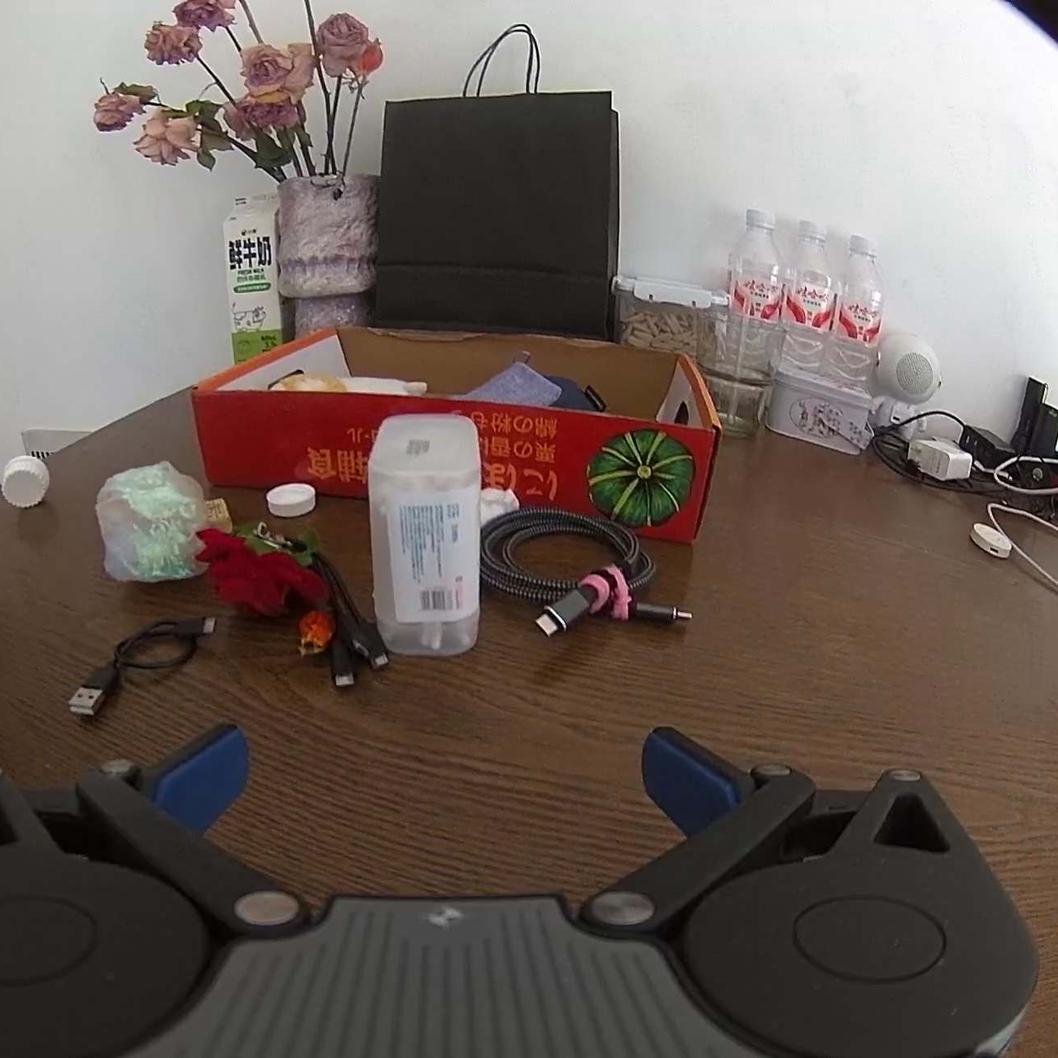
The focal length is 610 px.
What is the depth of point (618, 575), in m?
0.264
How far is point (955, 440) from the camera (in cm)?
52.9
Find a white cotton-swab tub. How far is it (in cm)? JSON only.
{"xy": [426, 534], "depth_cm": 21.8}
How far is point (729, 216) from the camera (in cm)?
53.2
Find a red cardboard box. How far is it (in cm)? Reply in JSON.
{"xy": [324, 439], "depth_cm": 35.3}
